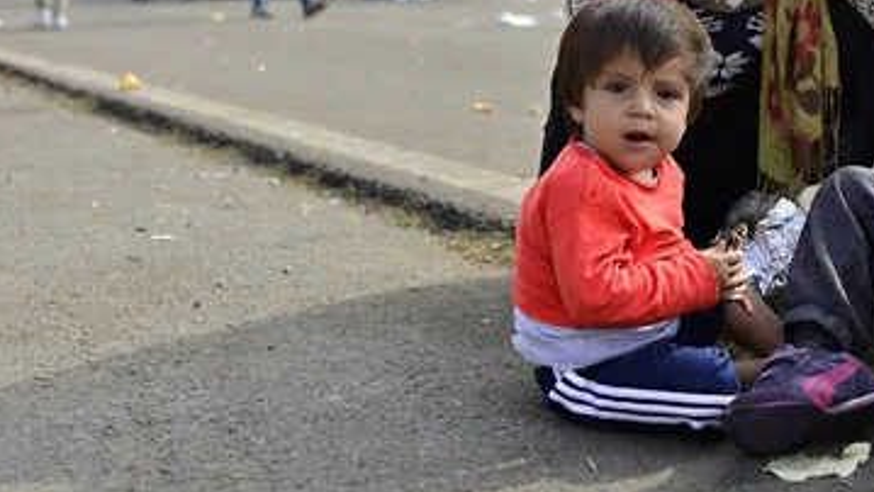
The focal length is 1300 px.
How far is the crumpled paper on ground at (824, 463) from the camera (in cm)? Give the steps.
Opposite edges: (764, 470), (872, 448)
True size ≈ 18.2 cm
Size in the image = √((872 - 764)² + (470 - 448)²) = 110 px
Distance from the camera = focal length · true size / size in the image = 1300 · 18.2 / 110 = 215.1 cm
